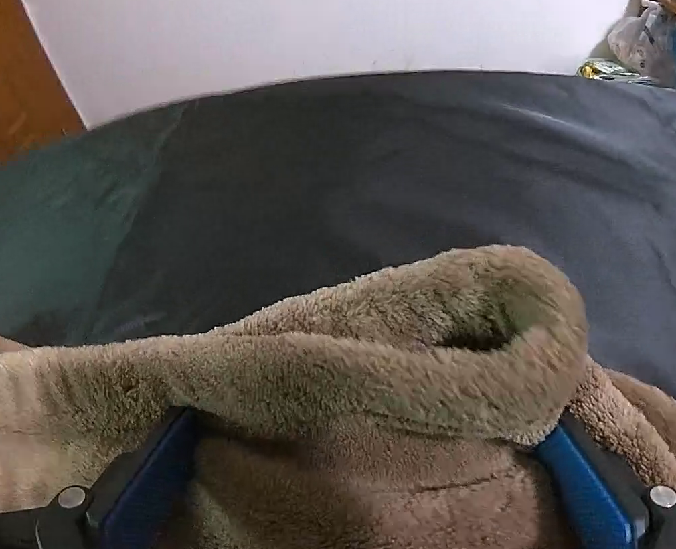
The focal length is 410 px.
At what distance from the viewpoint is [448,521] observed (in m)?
0.08

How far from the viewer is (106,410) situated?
0.334ft

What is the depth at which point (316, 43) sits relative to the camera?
1.16 metres

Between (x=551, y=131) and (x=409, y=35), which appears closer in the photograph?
(x=551, y=131)

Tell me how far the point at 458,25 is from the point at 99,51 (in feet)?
3.91

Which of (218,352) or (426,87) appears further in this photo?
(426,87)

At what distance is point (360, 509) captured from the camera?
0.09 metres

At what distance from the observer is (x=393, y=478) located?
89 mm

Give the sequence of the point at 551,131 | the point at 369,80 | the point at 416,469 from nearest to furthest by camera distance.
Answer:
the point at 416,469 < the point at 551,131 < the point at 369,80

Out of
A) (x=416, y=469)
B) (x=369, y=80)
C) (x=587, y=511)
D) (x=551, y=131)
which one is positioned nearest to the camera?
(x=587, y=511)

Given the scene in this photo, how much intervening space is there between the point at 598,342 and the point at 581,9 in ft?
4.54

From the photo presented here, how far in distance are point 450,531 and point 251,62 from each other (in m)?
1.39

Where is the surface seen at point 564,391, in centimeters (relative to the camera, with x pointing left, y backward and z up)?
(-5.1, -8.1, -2.7)

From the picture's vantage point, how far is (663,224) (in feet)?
0.50

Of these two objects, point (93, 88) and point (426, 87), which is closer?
point (426, 87)

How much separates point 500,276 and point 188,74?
1429mm

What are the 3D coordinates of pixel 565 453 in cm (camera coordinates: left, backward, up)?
(-5.3, -8.0, -4.2)

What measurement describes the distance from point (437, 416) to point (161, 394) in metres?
0.07

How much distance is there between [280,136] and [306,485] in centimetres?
19.0

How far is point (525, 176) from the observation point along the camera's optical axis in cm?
18.2

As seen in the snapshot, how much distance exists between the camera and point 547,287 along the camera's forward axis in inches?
3.35

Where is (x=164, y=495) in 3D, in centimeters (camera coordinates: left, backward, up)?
(4.3, -8.2, -5.2)

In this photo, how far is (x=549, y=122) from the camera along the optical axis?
205 millimetres
